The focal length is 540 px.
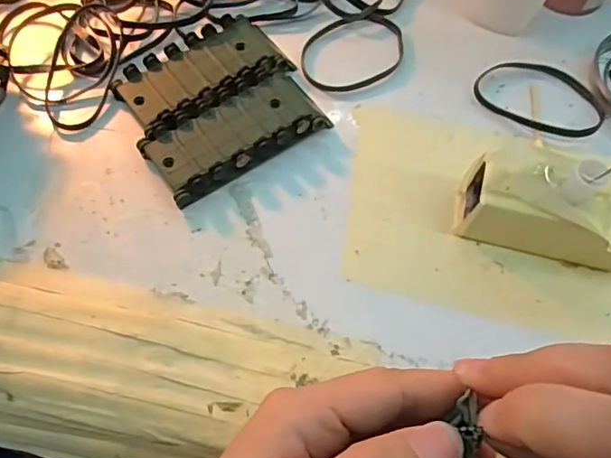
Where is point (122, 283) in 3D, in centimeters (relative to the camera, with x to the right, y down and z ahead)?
(-8.6, 2.5, 24.5)

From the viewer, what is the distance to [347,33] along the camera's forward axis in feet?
1.106

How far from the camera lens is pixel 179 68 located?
0.974 feet

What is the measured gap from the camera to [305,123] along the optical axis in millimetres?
283

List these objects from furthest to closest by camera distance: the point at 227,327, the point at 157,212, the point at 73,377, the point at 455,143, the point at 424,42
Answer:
1. the point at 424,42
2. the point at 455,143
3. the point at 157,212
4. the point at 227,327
5. the point at 73,377

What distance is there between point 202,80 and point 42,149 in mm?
94

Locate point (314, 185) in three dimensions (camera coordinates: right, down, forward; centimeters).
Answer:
(0.4, -2.2, 28.3)

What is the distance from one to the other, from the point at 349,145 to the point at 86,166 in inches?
5.54

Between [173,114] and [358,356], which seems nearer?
[358,356]

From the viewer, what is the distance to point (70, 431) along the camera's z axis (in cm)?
21.3

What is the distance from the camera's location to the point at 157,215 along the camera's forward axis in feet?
0.873

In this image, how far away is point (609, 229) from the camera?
247mm

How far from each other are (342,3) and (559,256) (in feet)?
0.640

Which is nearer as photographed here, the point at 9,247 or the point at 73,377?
the point at 73,377

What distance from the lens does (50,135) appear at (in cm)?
28.3

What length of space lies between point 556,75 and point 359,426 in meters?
0.251

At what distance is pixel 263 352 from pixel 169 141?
119 millimetres

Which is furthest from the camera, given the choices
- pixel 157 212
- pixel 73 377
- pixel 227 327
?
pixel 157 212

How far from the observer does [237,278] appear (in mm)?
254

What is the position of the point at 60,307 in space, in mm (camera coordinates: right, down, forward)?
(-110, 35, 230)

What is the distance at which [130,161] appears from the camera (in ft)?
0.915

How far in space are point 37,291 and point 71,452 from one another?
7.3 cm

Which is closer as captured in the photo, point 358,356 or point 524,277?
point 358,356
